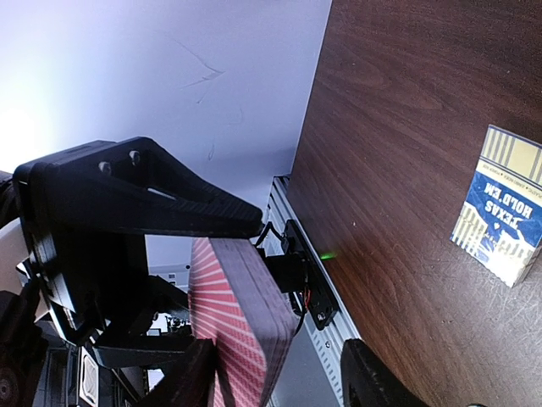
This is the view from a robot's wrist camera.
Should the TCP slide left or right to align with the box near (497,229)?

With respect to the fingers, the box is located on the right.

The box — how far ahead of the fingertips along the approach axis in inches?

The remaining forward travel before the fingers are even with the box is 2.7 inches.

